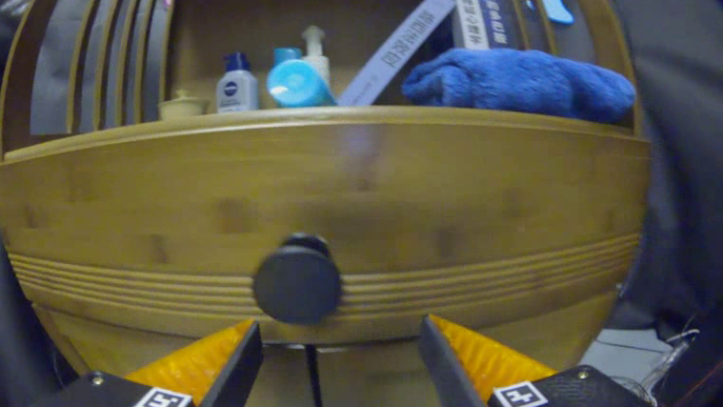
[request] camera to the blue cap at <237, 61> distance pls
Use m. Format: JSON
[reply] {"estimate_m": 0.382}
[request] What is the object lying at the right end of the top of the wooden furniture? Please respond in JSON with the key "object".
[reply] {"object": "blue towel"}
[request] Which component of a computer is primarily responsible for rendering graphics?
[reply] The graphics processing unit
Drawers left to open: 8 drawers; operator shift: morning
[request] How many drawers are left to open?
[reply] 8 drawers
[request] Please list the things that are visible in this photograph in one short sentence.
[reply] The photograph shows a wooden drawer with a knob, several bottles, a small jar, boxes, a folded cloth and two gripper fingers.
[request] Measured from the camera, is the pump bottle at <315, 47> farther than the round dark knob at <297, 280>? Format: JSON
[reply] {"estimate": true}
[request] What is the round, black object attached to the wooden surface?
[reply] A drawer knob
